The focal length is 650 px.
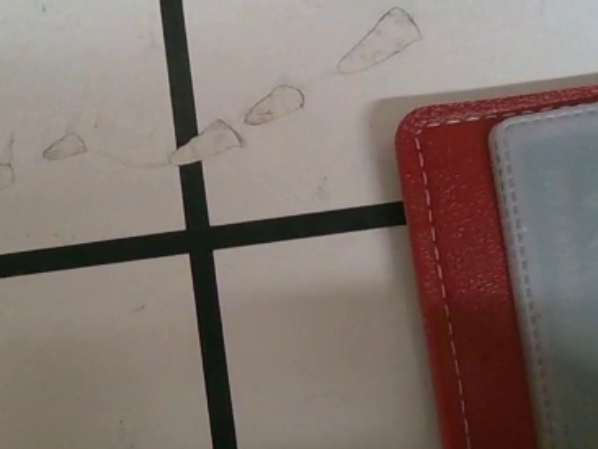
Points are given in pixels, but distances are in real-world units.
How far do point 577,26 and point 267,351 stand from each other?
0.076 metres

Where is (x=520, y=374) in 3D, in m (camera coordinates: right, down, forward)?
(0.034, 0.023, 0.101)

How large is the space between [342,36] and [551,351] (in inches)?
2.42

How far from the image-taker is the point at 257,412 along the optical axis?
103mm

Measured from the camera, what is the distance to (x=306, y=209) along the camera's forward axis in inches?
4.24

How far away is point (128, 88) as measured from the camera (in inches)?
4.30

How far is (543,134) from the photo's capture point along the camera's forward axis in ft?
0.344

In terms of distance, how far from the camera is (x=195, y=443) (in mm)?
102

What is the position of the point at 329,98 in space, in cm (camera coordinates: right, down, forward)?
(0.5, -2.1, 11.0)

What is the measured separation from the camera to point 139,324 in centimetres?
10.4

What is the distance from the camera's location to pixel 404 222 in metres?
0.108

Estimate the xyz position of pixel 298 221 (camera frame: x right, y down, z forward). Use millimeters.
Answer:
(0, 0, 107)

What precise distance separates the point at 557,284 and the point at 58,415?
0.082 metres

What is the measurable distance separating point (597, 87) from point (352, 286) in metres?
0.052

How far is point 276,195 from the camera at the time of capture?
0.354 ft

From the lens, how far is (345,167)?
0.357 ft

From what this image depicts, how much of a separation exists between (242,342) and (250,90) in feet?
0.138
